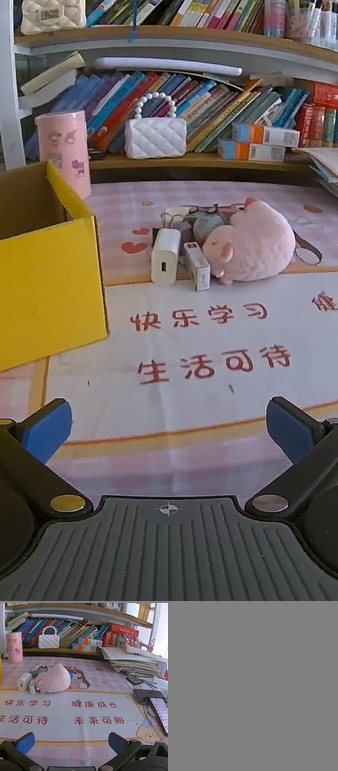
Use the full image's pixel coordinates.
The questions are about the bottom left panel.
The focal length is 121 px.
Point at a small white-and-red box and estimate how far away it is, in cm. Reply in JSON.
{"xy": [32, 687], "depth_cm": 34.2}
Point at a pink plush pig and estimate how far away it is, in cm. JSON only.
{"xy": [53, 680], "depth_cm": 33.3}
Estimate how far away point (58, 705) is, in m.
0.330
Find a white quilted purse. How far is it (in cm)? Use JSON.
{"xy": [49, 640], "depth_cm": 61.8}
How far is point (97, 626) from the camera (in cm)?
65.9
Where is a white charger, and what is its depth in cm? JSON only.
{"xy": [24, 681], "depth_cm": 34.6}
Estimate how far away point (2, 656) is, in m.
0.605
